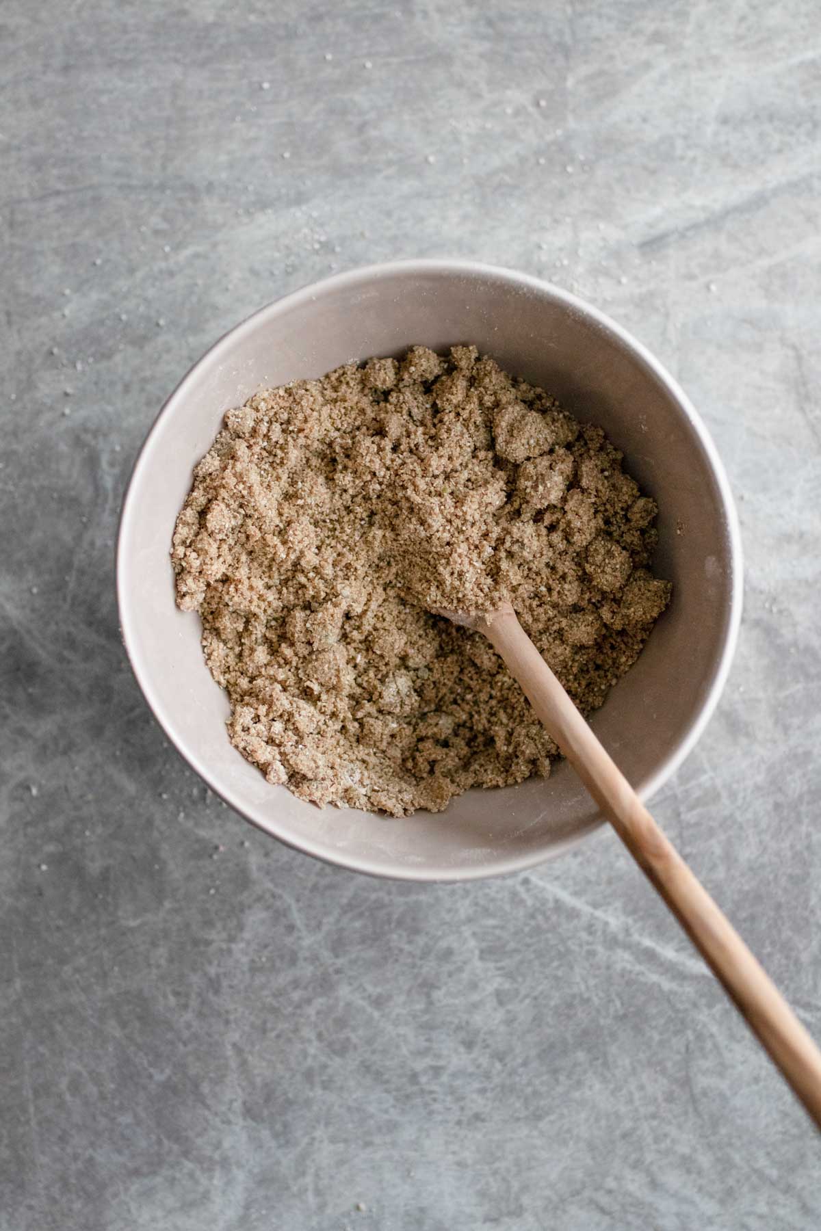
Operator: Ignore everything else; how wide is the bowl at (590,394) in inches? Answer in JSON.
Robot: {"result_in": 9.1}
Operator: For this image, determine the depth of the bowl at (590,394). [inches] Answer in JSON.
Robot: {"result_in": 23.5}
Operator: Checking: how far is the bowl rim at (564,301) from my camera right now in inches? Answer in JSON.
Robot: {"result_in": 22.5}
